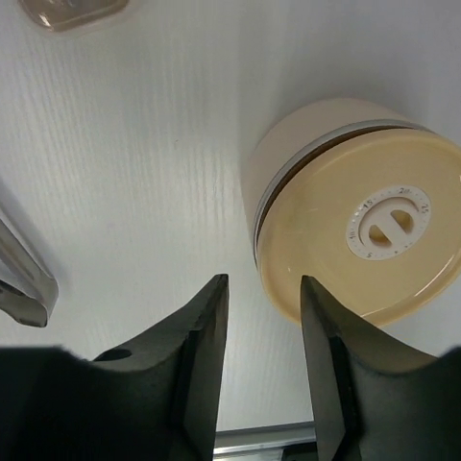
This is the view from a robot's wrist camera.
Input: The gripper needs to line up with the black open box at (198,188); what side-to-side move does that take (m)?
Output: I don't see any black open box in this image.
Input: What's the along-axis gap between the gripper tips and the round lunch box at (370,226) (m)?
Output: 0.035 metres or so.
